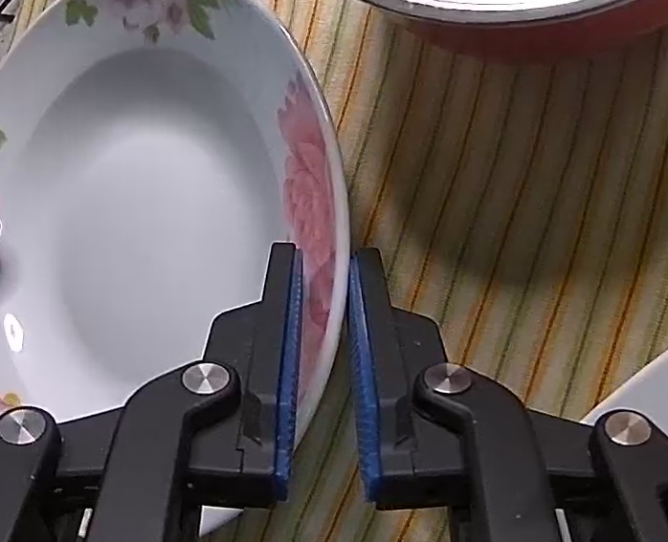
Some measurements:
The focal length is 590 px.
From where the picture was taken, the point at 254,399 is about 8.2 centimeters away.
The distance from the camera to the point at 294,212 is 13.7 centimeters.
Comparing the point at 403,196 and the point at 657,414, the more distant object is the point at 403,196.
Of the point at 410,498 and the point at 241,49, the one sitting further away is the point at 241,49.
The point at 657,325 sits 11.9 centimeters from the camera.
